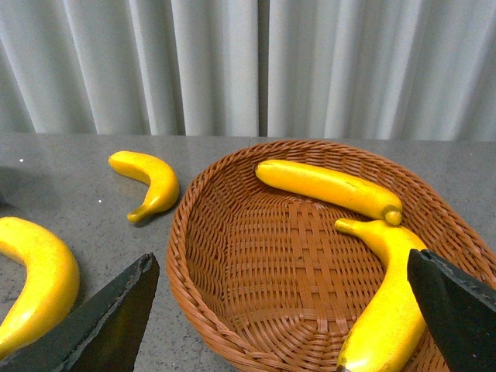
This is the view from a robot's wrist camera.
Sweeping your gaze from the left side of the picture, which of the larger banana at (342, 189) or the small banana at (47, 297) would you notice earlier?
the small banana
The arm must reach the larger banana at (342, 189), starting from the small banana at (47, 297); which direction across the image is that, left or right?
right
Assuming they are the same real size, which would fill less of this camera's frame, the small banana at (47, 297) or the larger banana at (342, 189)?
the larger banana
